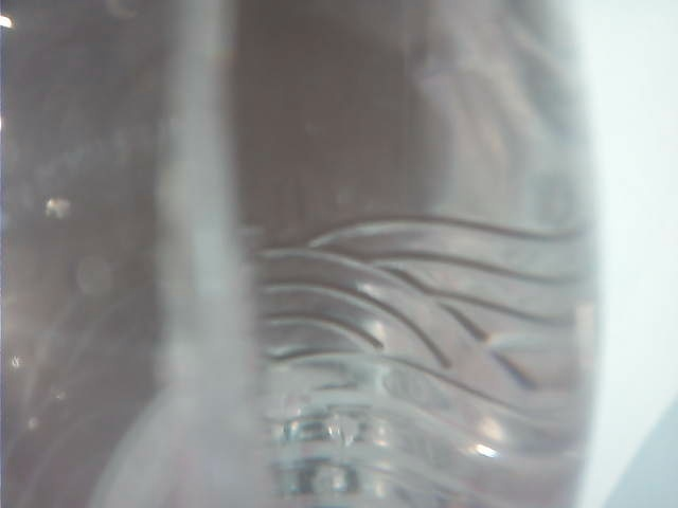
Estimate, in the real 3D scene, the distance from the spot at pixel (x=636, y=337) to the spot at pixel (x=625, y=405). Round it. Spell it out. Three centimetres.
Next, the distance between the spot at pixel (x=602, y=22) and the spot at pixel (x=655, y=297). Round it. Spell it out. Eleven centimetres.
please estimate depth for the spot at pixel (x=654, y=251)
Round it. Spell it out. Seventeen centimetres.
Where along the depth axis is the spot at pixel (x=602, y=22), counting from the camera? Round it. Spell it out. Nineteen centimetres.
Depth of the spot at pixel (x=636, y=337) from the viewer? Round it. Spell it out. Eighteen centimetres.
